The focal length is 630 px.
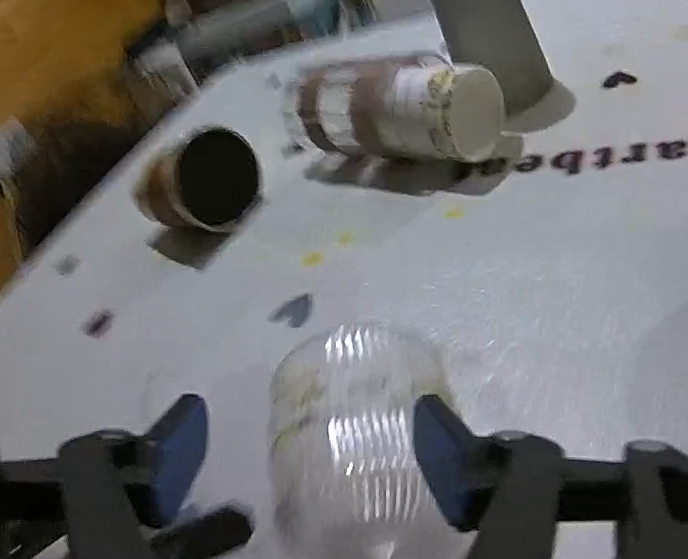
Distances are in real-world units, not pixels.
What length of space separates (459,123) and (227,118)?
410 mm

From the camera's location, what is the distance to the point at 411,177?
0.45m

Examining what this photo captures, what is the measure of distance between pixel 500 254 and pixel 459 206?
6.2 cm

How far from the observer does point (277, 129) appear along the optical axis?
63.7cm

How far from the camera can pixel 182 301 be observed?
1.506 feet

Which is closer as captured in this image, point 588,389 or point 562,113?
point 588,389

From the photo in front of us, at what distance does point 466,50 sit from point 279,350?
0.26 meters

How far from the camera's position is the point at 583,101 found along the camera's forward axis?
0.42m

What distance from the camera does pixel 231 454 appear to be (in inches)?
12.57

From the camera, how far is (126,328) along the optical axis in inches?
18.34

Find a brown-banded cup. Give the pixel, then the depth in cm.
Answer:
(204, 180), 50.1 cm

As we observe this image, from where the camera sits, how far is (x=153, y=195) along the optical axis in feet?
1.66

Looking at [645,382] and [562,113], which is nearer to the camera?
[645,382]

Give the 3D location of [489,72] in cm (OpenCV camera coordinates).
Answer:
(9.9, -13.8, 40.4)

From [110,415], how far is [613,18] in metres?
0.53

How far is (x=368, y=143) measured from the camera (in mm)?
451

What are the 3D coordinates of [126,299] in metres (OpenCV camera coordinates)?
(-0.178, 0.018, 0.499)

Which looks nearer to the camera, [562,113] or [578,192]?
[578,192]
